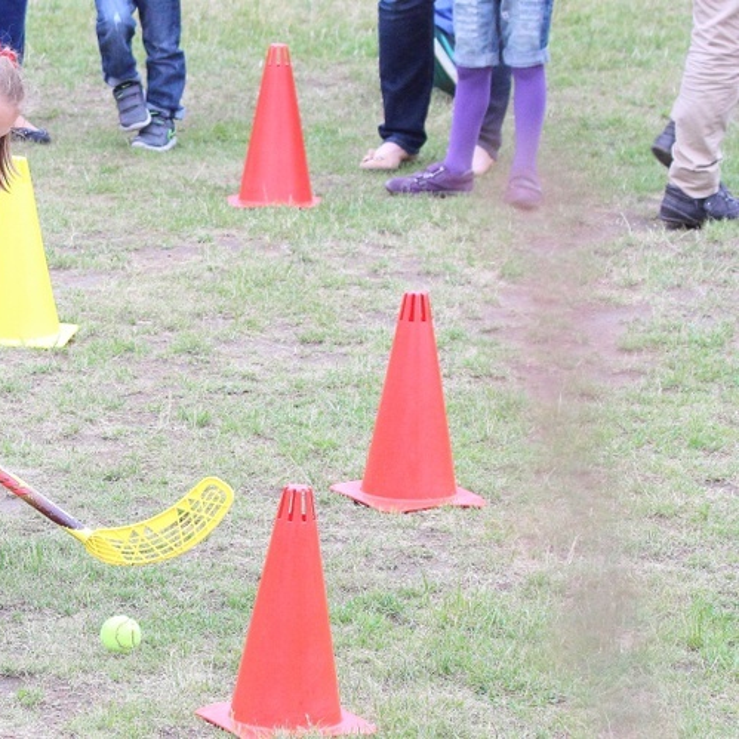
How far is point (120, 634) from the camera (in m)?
5.792
